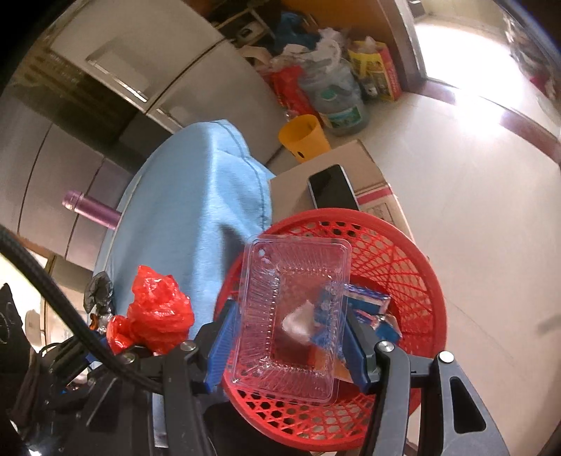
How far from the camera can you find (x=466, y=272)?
0.481m

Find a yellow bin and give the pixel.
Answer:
(305,137)

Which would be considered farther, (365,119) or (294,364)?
(365,119)

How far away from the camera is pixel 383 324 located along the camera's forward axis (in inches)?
8.01

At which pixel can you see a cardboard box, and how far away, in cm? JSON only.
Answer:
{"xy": [379, 196], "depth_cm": 31.8}

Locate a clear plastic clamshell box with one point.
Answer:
(291, 316)

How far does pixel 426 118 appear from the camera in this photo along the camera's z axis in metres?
0.722

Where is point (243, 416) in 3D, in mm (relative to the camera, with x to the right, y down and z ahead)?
(-42, 173, 168)

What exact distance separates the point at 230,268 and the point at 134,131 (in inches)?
60.08

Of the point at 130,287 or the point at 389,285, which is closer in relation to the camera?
the point at 389,285

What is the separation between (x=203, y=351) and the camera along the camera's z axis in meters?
0.073

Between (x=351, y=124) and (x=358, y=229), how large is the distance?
892 millimetres

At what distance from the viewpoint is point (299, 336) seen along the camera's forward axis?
0.125 metres

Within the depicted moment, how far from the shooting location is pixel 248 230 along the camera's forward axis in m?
0.298

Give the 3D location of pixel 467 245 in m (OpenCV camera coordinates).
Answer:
(0.585, -0.006, 0.503)

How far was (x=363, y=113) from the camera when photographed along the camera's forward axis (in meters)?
0.837

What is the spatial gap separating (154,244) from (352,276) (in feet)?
0.996

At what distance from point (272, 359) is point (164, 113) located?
0.972 meters

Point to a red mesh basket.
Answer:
[403,260]

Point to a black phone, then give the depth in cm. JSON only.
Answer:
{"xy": [333, 188], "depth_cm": 35.7}

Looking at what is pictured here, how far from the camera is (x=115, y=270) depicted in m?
0.406

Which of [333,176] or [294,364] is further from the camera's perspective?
[333,176]
